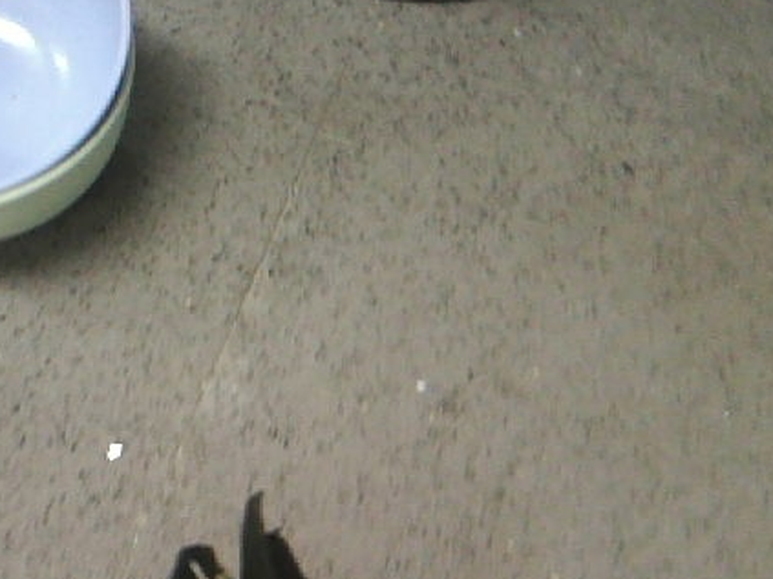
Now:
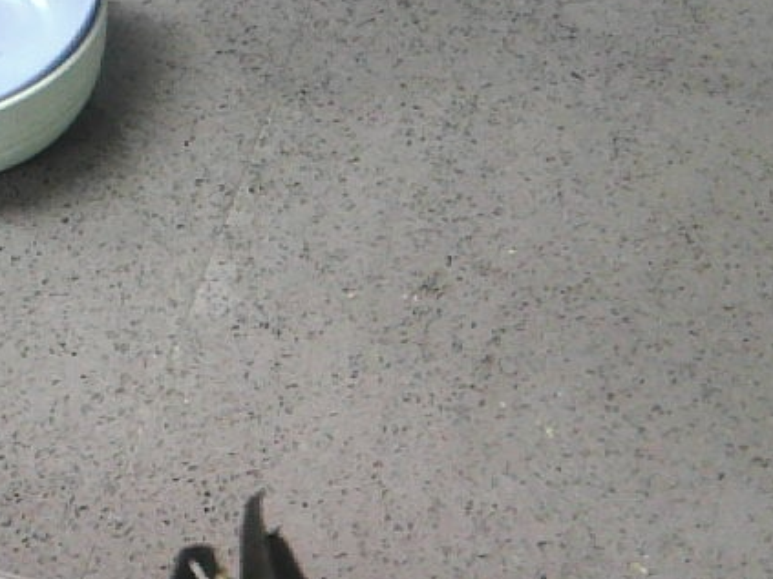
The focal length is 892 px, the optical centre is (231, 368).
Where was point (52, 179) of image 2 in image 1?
[62, 240]
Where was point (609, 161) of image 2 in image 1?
[650, 274]
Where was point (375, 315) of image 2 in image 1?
[388, 431]
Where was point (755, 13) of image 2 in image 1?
out of view
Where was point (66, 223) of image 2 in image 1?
[74, 294]
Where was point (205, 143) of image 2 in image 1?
[226, 212]
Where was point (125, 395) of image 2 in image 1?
[123, 500]
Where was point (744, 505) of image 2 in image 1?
out of view
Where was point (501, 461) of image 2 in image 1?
out of view
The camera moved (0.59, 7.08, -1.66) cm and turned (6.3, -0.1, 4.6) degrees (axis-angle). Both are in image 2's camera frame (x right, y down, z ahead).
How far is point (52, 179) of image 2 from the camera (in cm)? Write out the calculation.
Same point in image 1: (62, 240)
Lens distortion: small
Corrected for the turn = (62, 240) rotated by (-6.3, 0.1, -4.6) degrees = (59, 353)
Disparity in y = 353 − 179 = 174 px
Pixels from centre = 353 − 368 = -15 px
Depth = (focal length × move down − pixels from centre × move ahead) ÷ disparity = (892 × 7.08 − (-15) × (-1.66)) ÷ 174 = (6315.36 − 24.9) ÷ 174 = 6290.46 ÷ 174 = 36.2 cm
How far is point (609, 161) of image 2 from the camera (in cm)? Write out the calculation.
Same point in image 1: (650, 274)
Lens distortion: small
Corrected for the turn = (650, 274) rotated by (-6.3, 0.1, -4.6) degrees = (644, 339)
Disparity in y = 339 − 161 = 178 px
Pixels from centre = 339 − 368 = -29 px
Depth = (focal length × move down − pixels from centre × move ahead) ÷ disparity = (892 × 7.08 − (-29) × (-1.66)) ÷ 178 = (6315.36 − 48.14) ÷ 178 = 6267.22 ÷ 178 = 35.2 cm
